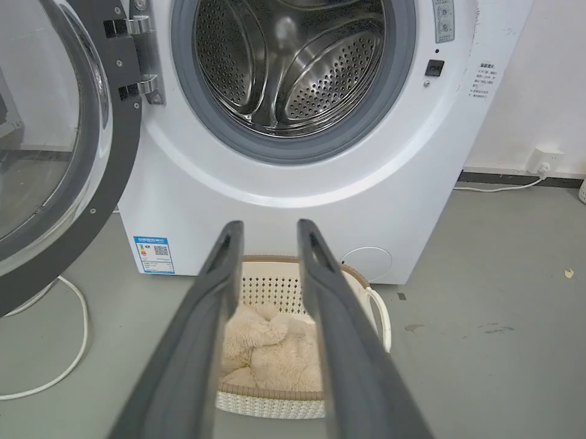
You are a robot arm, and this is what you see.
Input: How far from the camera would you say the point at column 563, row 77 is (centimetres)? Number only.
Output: 94.2
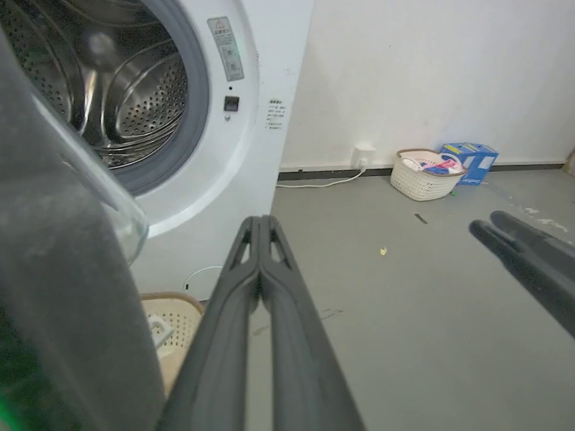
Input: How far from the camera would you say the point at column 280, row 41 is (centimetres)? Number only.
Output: 38.8
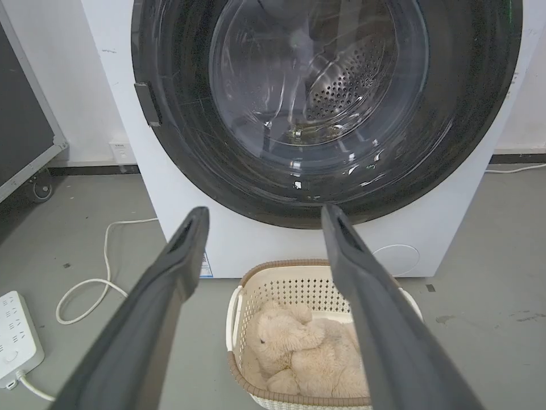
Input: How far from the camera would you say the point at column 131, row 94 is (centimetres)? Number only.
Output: 40.7
